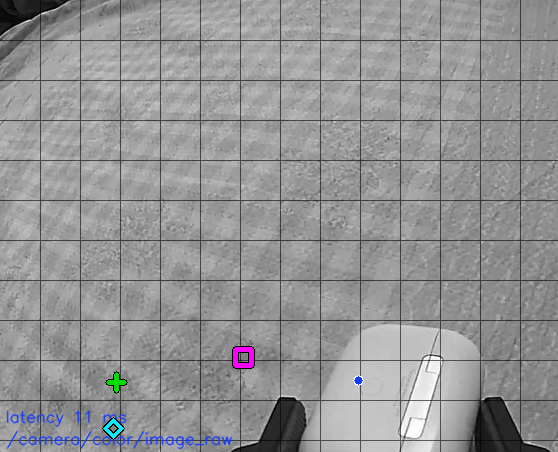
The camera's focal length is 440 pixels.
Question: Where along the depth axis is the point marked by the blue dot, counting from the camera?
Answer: About 4.1 inches

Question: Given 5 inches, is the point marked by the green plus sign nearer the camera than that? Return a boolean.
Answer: False

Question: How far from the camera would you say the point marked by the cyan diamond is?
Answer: About 6.0 inches

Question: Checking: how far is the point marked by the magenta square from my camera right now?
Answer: About 6.1 inches

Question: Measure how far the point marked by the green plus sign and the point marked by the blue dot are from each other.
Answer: About 4.3 inches

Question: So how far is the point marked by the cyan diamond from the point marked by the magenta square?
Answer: About 2.5 inches

